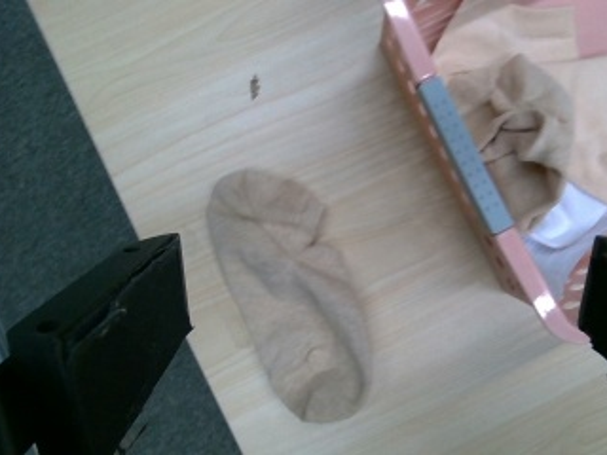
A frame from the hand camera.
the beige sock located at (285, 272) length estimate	174 mm
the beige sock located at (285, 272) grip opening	74 mm
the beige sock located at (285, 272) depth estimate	272 mm
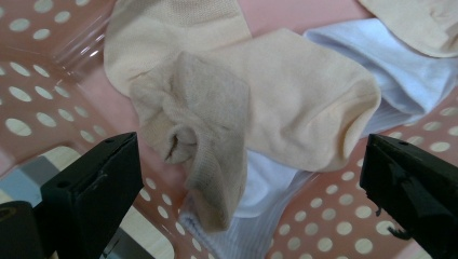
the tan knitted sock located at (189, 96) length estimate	93 mm
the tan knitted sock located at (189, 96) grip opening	61 mm
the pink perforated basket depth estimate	125 mm
